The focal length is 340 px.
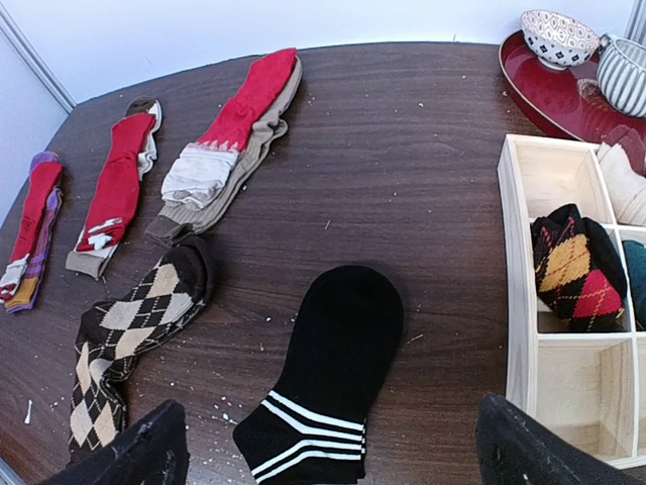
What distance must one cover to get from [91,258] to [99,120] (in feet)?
1.205

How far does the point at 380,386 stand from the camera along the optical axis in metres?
0.233

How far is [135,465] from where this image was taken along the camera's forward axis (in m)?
0.062

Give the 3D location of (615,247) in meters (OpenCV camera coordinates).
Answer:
(0.221, 0.005, 0.199)

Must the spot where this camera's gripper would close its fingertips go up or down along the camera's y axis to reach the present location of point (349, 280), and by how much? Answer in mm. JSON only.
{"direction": "up", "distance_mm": 24}

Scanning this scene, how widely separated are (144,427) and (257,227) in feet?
0.875

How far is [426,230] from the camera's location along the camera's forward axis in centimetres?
29.3

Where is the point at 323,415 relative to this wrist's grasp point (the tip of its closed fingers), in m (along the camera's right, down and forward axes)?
(-0.005, 0.073, 0.136)

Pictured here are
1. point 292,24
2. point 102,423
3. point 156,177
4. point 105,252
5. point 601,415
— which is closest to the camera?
point 601,415

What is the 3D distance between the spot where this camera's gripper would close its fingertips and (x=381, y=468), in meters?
0.162

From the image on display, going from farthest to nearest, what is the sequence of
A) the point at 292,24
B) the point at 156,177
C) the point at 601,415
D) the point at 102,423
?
the point at 292,24 → the point at 156,177 → the point at 102,423 → the point at 601,415

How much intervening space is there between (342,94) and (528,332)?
347 millimetres

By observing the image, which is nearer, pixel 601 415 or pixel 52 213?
pixel 601 415

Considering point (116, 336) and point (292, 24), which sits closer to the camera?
point (116, 336)

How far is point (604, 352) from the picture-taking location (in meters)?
0.197

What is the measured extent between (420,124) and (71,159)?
23.71 inches

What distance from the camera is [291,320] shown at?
10.91 inches

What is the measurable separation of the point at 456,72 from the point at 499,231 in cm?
24.7

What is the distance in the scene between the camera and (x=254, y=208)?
34.3cm

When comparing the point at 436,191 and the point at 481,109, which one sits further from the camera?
the point at 481,109

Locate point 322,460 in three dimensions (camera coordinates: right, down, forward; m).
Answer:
(-0.004, 0.156, 0.209)

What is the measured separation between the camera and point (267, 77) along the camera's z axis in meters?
0.427

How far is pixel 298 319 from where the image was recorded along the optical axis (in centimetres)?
26.6

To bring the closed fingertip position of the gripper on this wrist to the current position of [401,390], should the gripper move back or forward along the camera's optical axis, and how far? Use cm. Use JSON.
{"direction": "forward", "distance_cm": 14.1}

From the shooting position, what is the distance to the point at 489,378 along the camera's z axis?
8.76 inches

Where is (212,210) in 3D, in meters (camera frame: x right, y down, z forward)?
(-0.121, -0.031, 0.345)

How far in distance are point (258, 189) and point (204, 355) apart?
0.177 metres
